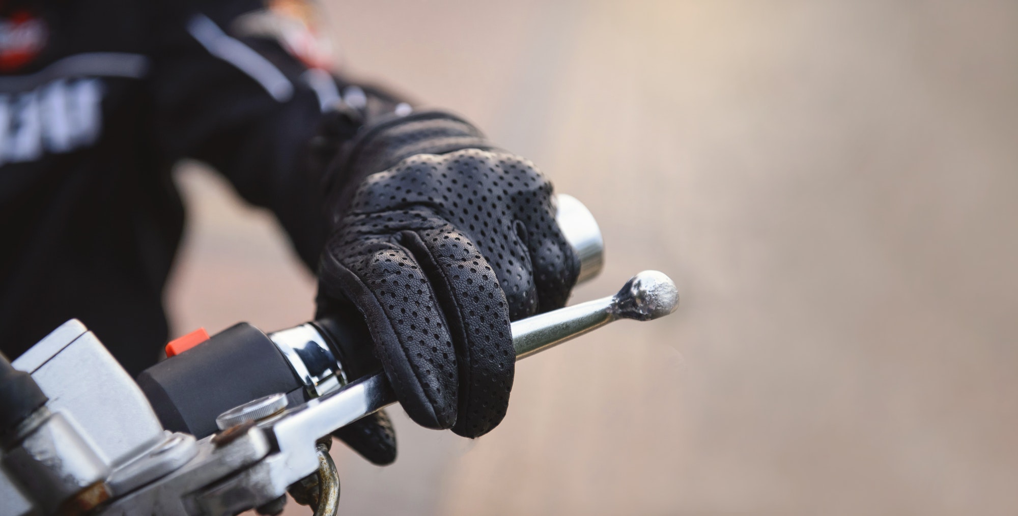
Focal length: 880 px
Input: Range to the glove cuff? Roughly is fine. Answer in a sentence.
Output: The photo places the glove cuff at a depth of 40 cm.
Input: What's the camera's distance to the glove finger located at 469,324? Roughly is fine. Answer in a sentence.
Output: The distance from the camera to the glove finger located at 469,324 is 31 cm.
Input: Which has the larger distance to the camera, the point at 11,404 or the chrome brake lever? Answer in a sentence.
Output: Comparing how far the point at 11,404 and the chrome brake lever are from the camera, the farther is the chrome brake lever.
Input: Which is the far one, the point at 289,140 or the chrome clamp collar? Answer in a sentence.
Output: Between the point at 289,140 and the chrome clamp collar, the more distant from the lens is the point at 289,140.
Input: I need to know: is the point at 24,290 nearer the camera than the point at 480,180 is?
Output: No.
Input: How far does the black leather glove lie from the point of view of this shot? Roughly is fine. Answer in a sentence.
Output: The range from the camera to the black leather glove is 32 cm.
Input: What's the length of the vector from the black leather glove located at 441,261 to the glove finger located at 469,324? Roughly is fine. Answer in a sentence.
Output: The 3D distance between the black leather glove located at 441,261 and the glove finger located at 469,324 comes to 3 cm.
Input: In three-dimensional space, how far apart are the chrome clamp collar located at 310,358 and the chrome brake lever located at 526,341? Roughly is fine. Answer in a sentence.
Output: Taking depth into account, the chrome clamp collar located at 310,358 and the chrome brake lever located at 526,341 are 8 cm apart.
